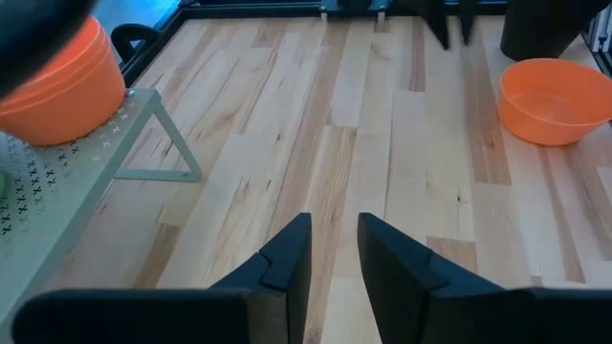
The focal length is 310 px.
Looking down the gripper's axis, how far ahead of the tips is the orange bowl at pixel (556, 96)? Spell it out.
Thirty-one centimetres.
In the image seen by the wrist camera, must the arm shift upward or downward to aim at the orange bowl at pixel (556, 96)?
Up.
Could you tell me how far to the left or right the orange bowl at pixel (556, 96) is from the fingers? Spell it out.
Right: thirty-one centimetres.
